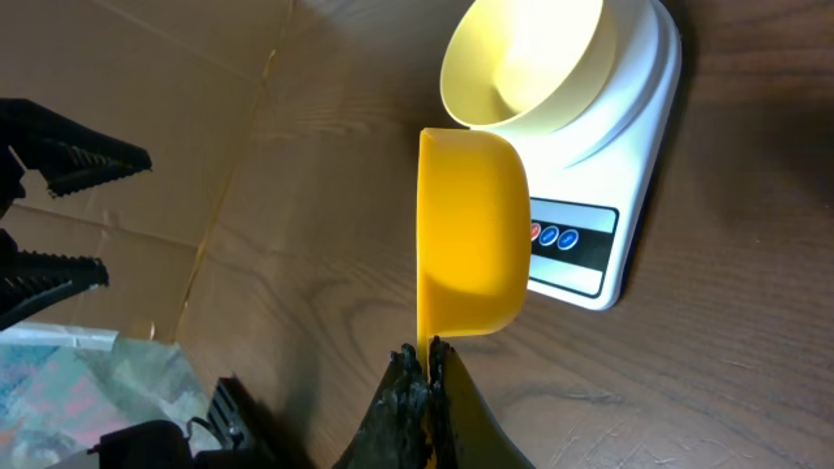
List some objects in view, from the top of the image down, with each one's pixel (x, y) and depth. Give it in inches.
- pale yellow bowl: [523, 67], 12.1 in
- cardboard box: [180, 81], 32.9 in
- white kitchen scale: [588, 179], 10.5 in

